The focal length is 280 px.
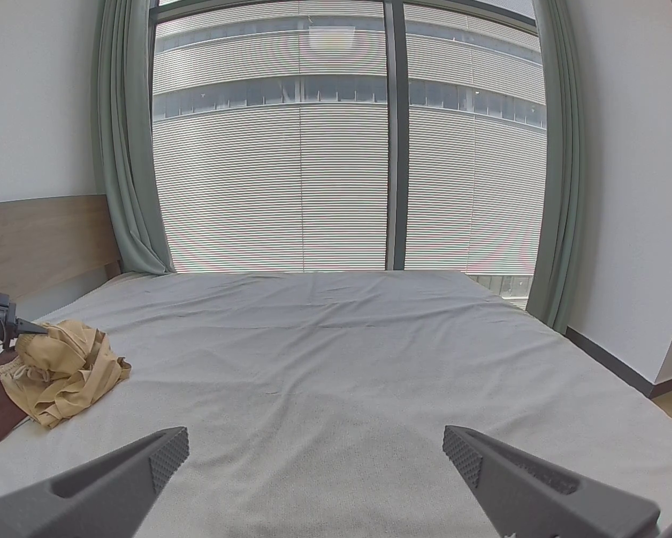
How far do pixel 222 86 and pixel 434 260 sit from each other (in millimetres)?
1544

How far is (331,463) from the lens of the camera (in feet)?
1.14

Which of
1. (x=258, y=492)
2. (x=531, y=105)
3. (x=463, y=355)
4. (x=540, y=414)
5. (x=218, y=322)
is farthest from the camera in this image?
(x=531, y=105)

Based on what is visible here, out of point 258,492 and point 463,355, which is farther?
point 463,355

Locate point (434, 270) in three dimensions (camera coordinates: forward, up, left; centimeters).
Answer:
(153.2, -0.1, -55.9)

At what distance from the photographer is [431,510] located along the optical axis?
0.27 meters

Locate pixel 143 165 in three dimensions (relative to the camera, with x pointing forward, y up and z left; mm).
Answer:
(1229, 571, 1006)

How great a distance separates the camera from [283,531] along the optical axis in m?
0.24

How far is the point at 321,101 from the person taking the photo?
4.664ft

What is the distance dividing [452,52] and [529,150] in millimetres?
729

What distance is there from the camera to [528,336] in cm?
74.0

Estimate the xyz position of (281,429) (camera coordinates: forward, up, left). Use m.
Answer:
(0.411, -0.267, 0.088)

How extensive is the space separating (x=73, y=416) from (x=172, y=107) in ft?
5.23

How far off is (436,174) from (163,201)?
153.6cm

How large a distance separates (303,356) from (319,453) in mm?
293

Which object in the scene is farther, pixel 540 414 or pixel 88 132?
pixel 88 132

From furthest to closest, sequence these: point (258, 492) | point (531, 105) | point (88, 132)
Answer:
point (531, 105) → point (88, 132) → point (258, 492)

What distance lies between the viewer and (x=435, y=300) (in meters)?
1.03

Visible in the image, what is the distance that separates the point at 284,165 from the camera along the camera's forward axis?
146.8 centimetres

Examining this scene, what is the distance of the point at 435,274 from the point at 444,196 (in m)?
0.44

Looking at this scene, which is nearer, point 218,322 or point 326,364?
point 326,364

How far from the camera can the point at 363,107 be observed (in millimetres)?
1454

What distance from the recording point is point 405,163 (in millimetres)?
1402
